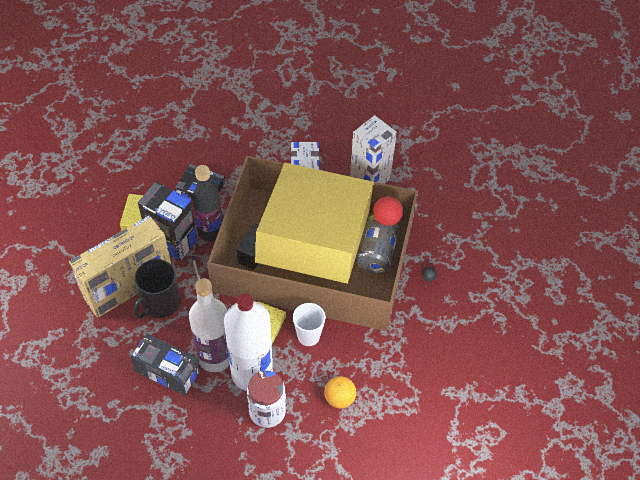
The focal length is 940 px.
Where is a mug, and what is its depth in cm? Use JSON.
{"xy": [156, 281], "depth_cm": 208.1}
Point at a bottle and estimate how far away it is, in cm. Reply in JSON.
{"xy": [248, 339], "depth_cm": 176.7}
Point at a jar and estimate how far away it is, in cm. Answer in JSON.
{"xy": [376, 246], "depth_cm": 206.7}
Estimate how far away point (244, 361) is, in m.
1.844
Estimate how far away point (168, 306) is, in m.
2.023
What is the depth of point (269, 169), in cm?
216.4
